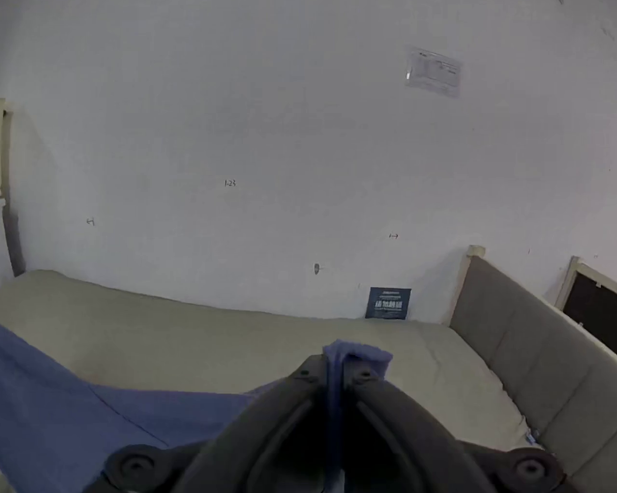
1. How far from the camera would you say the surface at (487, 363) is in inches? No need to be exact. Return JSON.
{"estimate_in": 28}
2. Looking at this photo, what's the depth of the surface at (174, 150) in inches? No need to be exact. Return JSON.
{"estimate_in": 34}
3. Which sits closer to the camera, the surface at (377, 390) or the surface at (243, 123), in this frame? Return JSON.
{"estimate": "surface at (377, 390)"}
